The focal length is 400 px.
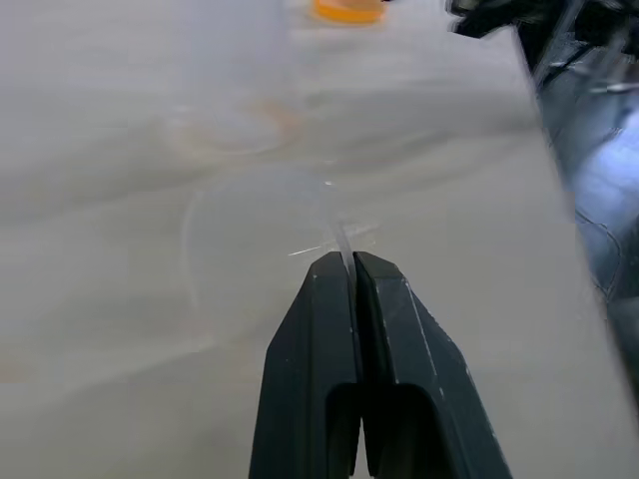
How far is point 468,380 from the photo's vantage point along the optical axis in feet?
0.201

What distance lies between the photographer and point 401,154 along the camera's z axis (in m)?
0.259

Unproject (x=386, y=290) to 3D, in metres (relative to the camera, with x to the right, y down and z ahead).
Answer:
(0.013, 0.009, 0.073)

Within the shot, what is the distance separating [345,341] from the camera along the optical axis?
0.063m

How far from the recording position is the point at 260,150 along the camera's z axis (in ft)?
0.815

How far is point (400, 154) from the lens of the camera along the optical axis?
25.9cm

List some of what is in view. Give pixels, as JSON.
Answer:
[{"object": "bottle", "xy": [235, 90]}, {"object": "pale table", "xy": [89, 120]}, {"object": "clear funnel", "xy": [255, 239]}, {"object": "orange liquid", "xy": [345, 11]}]

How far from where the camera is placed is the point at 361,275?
3.18 inches

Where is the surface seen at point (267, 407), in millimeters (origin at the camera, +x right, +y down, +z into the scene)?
(-8, 25, 58)

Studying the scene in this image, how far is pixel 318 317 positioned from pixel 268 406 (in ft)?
0.053

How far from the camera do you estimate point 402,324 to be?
67mm

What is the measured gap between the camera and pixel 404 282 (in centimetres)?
7.6
